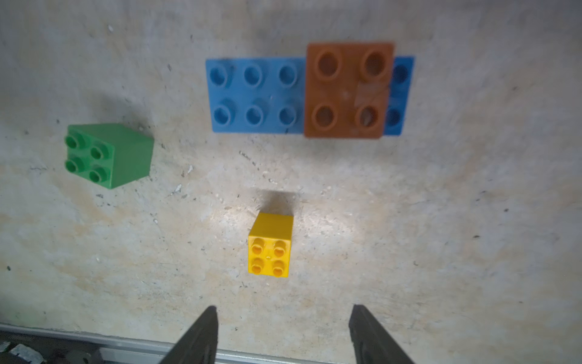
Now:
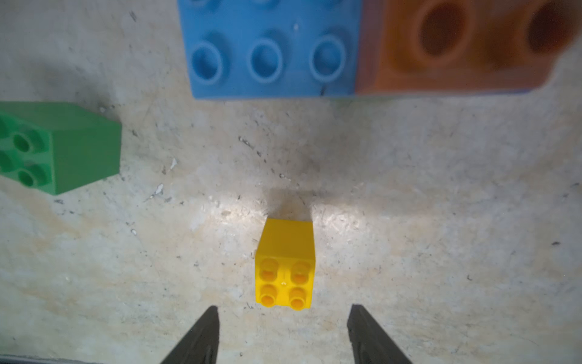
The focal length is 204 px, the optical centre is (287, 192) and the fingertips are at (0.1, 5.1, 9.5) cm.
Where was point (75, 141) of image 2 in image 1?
[127, 152]
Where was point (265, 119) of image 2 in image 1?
[258, 139]
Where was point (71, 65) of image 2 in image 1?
[122, 98]
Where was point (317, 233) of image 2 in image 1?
[297, 225]
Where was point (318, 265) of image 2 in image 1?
[297, 250]
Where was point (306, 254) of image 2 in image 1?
[285, 236]
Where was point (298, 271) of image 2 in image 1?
[278, 247]
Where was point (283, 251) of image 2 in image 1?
[268, 233]
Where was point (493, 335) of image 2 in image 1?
[439, 313]
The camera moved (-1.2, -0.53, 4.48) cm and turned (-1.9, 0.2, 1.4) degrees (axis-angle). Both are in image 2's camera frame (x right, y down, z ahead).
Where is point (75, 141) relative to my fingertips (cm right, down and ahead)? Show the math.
Same point in image 1: (127, 152)
Lens distortion: small
With the camera's turn undone = (127, 152) rotated by (1.9, -0.2, -1.4) degrees = (124, 149)
Parallax in x = 124 − 75 = 49 px
Pixels from centre = 124 − 287 = -163 px
Depth = (focal length × move right − pixels from centre × move ahead) / parallax = (204 × (-1.2) − (-163) × 4.48) / 49 = (-244.8 − (-730.24)) / 49 = 485.44 / 49 = 9.9 cm
Right of the camera = (x − centre x) × depth / focal length = (75 − 287) × 9.9 / 204 = -10.3 cm
Down from the camera = (y − centre y) × depth / focal length = (141 − 192) × 9.9 / 204 = -2.5 cm
Offset = (right, down, depth) − fingertips = (-10.3, -2.5, 9.9) − (0.1, 5.1, 9.5) = (-10.4, -7.6, 0.4) cm
Would the fingertips close on that exact spot? no
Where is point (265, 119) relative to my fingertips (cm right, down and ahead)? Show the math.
Same point in image 1: (258, 139)
Lens distortion: small
With the camera's turn undone = (258, 139) rotated by (1.9, -0.2, -1.4) degrees = (256, 132)
Parallax in y = 132 − 119 = 13 px
Pixels from centre = 132 − 192 = -60 px
Depth = (focal length × move down − pixels from centre × move ahead) / parallax = (204 × (-0.53) − (-60) × 4.48) / 13 = (-108.12 − (-268.8)) / 13 = 160.68 / 13 = 12.4 cm
Right of the camera ≈ -1.4 cm
Down from the camera ≈ -4.2 cm
Offset = (right, down, depth) − fingertips = (-1.4, -4.2, 12.4) − (0.1, 5.1, 9.5) = (-1.5, -9.3, 2.9) cm
Would the fingertips close on that exact spot? no
